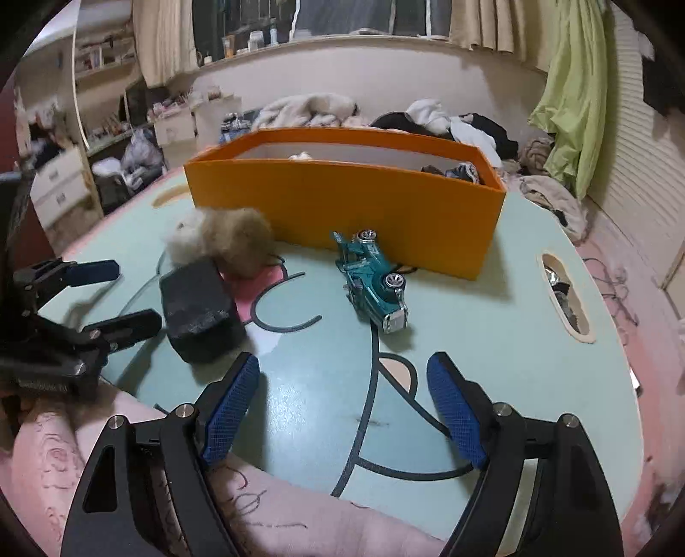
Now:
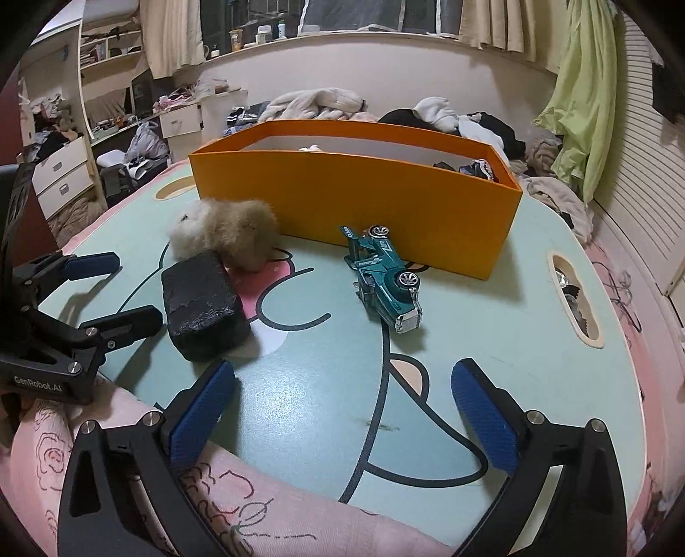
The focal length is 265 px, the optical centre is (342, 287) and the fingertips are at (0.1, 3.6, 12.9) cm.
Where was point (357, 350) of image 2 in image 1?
[348, 350]
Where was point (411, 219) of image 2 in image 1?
[400, 223]
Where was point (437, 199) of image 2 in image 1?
[422, 204]
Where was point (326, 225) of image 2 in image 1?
[318, 230]
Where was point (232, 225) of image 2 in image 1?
[227, 232]
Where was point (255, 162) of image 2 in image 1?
[248, 171]
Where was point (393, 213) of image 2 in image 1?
[381, 218]
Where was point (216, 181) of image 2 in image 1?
[211, 190]
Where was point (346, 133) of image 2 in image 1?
[336, 139]
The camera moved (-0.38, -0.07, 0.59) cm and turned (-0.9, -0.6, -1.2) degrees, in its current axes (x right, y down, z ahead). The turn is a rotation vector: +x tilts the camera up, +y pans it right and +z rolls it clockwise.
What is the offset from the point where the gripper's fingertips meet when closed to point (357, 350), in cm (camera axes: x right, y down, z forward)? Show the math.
Match in image 1: (348, 350)
Lens distortion: small
With the camera's turn undone = (348, 350) rotated by (0.9, 0.6, 1.2) degrees = (349, 346)
Parallax in x = 349 - 357 = -8 px, too small to triangulate
Depth ≈ 12.6 cm
Right of the camera = (x - centre x) * depth / focal length = (357 - 342) * 12.6 / 265 = 0.7 cm
Down from the camera = (y - centre y) * depth / focal length = (350 - 287) * 12.6 / 265 = 3.0 cm
Offset = (right, down, depth) - fingertips = (0.7, 3.0, 12.6) - (0.1, 3.6, 12.9) = (0.6, -0.6, -0.3) cm
Is that point where the fingertips would close? yes
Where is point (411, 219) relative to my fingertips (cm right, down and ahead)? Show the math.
Match in image 1: (400, 223)
Lens distortion: small
With the camera's turn undone = (400, 223) rotated by (0.9, 0.6, 1.2) degrees = (405, 220)
Parallax in x = 405 - 411 = -6 px, too small to triangulate
Depth ≈ 14.8 cm
Right of the camera ≈ 4.1 cm
Down from the camera ≈ -4.0 cm
Offset = (right, down, depth) - fingertips = (4.1, -4.0, 14.8) - (0.1, 3.6, 12.9) = (4.0, -7.6, 1.9) cm
Is that point where the fingertips would close? no
